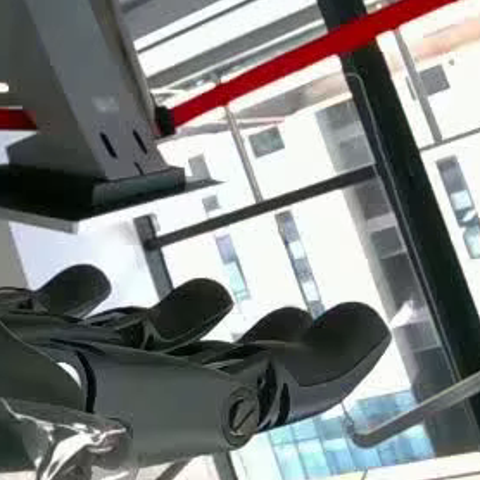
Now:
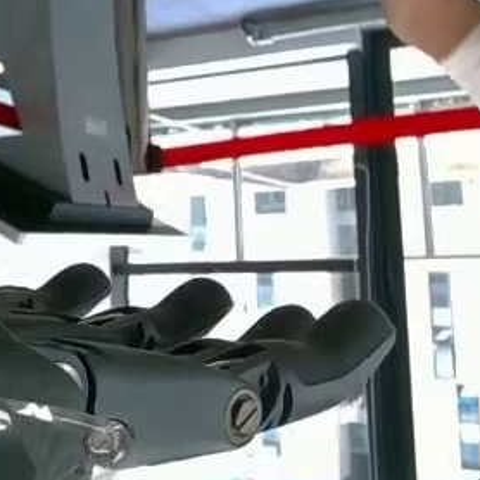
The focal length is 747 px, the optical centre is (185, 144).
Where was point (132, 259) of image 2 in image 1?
[158, 230]
